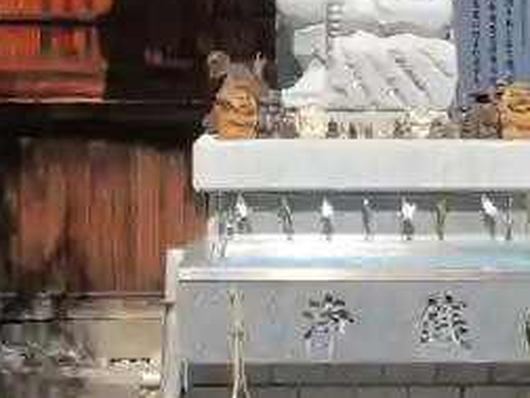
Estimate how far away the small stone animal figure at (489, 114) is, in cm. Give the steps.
Edges: (492, 86), (488, 138)
True size ≈ 25.0 cm
Size in pixels = sqrt((492 - 488)^2 + (138 - 86)^2) = 52 px
Focal length ≈ 1370 px
Distance = focal length * true size / size in pixels = 1370 * 25.0 / 52 = 658.7 cm
